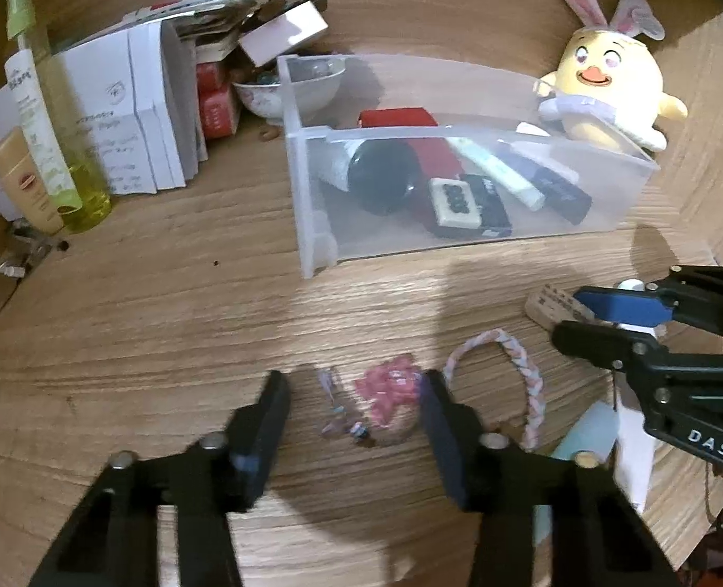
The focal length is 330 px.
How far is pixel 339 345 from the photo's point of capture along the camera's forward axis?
13.8 cm

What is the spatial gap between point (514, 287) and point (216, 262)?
0.536ft

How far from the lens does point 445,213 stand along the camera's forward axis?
152 millimetres

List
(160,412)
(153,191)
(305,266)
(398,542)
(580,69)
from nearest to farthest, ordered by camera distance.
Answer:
1. (398,542)
2. (160,412)
3. (305,266)
4. (153,191)
5. (580,69)

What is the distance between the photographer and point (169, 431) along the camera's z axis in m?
0.11

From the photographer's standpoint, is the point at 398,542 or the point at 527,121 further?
the point at 527,121

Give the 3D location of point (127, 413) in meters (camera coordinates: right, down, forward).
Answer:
(-0.104, 0.053, 0.109)

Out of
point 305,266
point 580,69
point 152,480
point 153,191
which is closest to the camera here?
point 152,480

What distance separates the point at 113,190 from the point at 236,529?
9.93 inches

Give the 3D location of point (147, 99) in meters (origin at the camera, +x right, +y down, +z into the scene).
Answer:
(-0.134, -0.124, 0.144)

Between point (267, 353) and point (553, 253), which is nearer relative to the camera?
point (267, 353)

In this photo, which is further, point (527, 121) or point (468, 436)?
point (527, 121)

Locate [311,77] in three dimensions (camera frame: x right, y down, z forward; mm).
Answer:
(-38, -167, 209)

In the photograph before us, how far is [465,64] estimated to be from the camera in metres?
0.22

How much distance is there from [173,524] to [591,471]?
0.456 ft

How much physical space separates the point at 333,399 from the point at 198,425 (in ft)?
0.19

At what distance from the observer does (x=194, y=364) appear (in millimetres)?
127

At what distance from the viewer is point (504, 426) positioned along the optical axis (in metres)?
0.12

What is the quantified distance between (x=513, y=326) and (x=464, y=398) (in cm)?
4.8

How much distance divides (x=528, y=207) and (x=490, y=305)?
0.204 ft

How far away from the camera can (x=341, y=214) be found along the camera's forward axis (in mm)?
136

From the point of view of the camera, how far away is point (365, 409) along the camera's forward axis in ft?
0.40

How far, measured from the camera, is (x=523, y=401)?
4.87 inches
